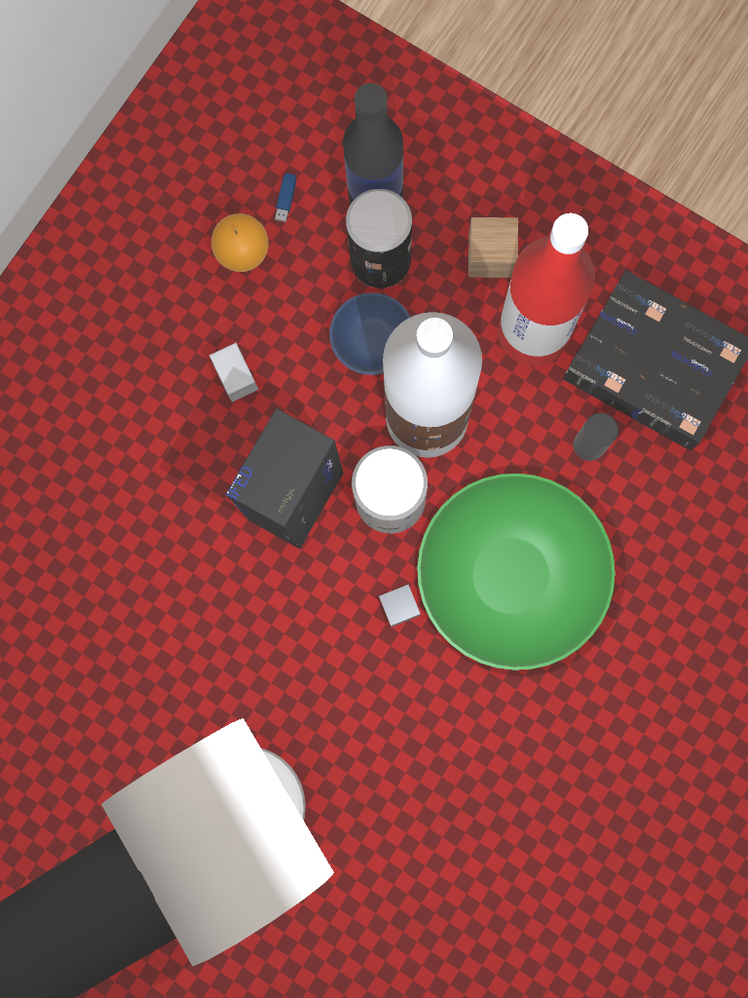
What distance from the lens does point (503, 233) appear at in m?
1.318

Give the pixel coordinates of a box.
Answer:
[286, 479]

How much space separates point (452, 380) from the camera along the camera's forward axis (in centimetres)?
108.0

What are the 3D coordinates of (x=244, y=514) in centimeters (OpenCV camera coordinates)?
(-13.0, 1.5, 126.3)

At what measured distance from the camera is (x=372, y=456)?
4.010ft

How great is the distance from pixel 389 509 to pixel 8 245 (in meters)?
0.589

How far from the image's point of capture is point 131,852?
684mm

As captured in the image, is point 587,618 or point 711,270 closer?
point 587,618

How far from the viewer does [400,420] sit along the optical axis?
1199 millimetres

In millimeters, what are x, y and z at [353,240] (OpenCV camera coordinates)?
(-21, -258, 1249)

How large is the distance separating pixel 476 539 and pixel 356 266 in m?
0.314

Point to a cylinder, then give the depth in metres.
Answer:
(595,437), 1.249 metres

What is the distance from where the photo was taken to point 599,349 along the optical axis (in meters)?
1.302

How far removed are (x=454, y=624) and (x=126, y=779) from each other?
1.226 ft

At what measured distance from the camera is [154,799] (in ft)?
2.188

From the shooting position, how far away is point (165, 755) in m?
1.291

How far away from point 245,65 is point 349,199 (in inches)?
7.91
